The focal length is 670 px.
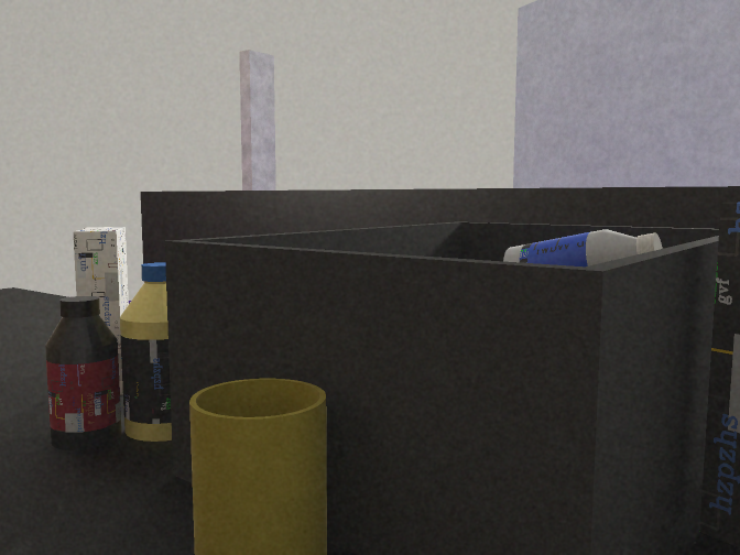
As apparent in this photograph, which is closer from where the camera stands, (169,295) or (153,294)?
(169,295)

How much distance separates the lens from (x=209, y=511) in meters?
0.322

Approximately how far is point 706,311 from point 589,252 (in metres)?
0.121

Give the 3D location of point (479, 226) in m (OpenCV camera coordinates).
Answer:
(0.121, -0.057, 0.742)

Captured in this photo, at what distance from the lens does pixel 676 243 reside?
2.039 feet

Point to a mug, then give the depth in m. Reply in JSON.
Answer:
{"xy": [259, 468], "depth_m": 0.313}

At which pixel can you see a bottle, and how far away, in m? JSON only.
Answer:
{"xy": [83, 378], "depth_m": 0.517}

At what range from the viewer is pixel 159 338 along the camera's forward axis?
53.4 centimetres

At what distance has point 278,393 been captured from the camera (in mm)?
376

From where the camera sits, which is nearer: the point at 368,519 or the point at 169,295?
the point at 368,519

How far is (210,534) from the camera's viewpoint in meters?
0.323

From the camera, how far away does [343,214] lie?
1318 millimetres

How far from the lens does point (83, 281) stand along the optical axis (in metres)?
0.645

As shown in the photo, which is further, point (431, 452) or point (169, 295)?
point (169, 295)

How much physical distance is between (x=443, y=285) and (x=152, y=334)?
0.300m

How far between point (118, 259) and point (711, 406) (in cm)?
53.0

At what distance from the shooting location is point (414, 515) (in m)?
0.347

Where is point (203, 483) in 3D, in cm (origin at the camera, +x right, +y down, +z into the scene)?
(-8.2, 10.1, 32.3)

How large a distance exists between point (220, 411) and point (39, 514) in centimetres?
15.8
